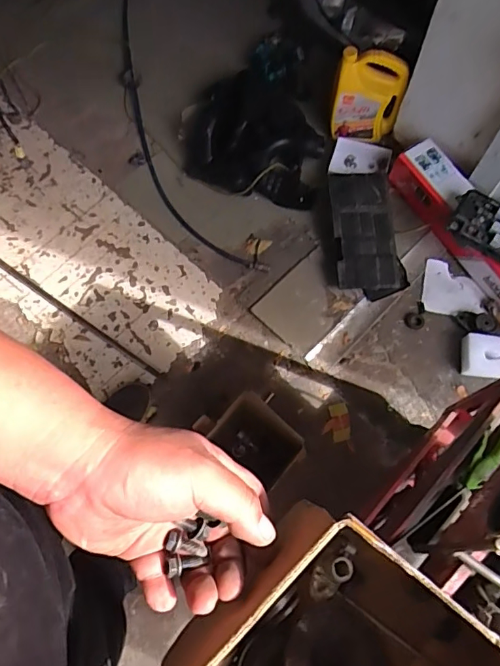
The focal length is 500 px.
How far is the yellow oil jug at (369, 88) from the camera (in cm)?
150.6
